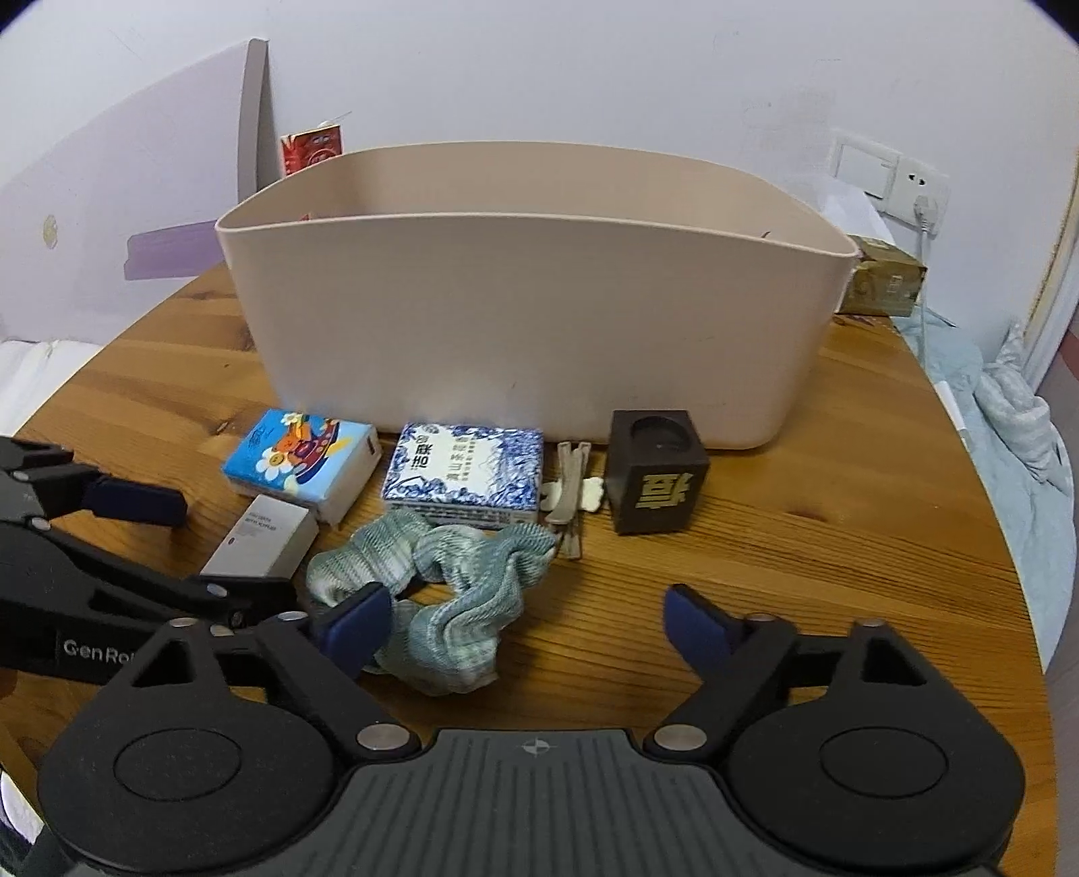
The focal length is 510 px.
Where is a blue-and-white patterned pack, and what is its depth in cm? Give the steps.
Location: (477, 476)
Edges: (388, 471), (540, 481)
Size in pixels = √((540 − 388)² + (481 − 471)²) = 152 px
Real size ≈ 6.4 cm
Distance = focal length × real size ÷ size in pixels = 510 × 6.4 ÷ 152 = 21.5 cm
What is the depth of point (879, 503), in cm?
23.3
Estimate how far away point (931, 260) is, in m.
0.47
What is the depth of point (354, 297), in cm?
18.3
